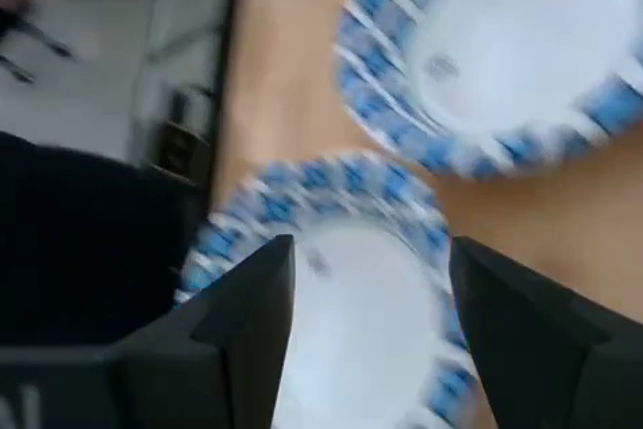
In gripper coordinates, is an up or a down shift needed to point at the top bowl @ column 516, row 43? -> It's up.
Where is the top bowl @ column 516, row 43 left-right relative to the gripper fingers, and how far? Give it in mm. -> I'd say 90 millimeters right.
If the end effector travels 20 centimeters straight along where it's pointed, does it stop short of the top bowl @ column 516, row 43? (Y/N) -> N.
